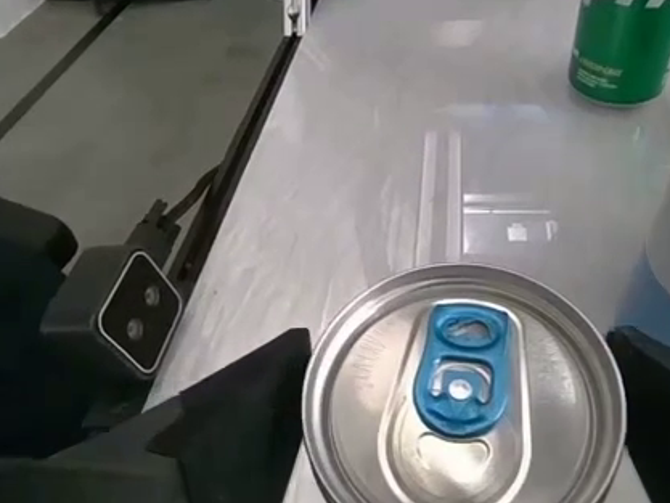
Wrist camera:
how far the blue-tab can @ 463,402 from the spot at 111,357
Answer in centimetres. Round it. ~19 centimetres
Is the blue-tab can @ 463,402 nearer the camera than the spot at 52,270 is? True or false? true
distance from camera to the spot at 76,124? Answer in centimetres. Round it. 200 centimetres, roughly.
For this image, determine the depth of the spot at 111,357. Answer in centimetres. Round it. That's 23 centimetres.
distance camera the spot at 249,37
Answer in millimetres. Its depth is about 2264 millimetres.
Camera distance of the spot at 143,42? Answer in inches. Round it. About 93 inches.
